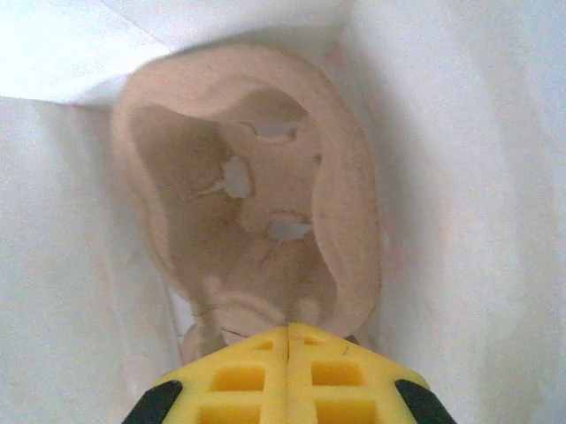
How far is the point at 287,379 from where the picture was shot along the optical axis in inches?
2.51

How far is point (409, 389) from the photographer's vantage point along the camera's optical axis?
60 mm

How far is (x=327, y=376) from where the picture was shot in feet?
0.236

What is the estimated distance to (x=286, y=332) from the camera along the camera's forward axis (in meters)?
0.086

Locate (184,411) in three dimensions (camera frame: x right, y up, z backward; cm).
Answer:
(-1.6, -3.2, -5.5)

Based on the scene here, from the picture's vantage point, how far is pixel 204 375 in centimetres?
6.6

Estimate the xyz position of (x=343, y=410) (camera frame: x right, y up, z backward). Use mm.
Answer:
(10, -34, -59)

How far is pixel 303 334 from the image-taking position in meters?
0.084

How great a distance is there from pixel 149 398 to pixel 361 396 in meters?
0.036

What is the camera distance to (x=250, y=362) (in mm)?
71

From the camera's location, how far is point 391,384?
6.2 cm
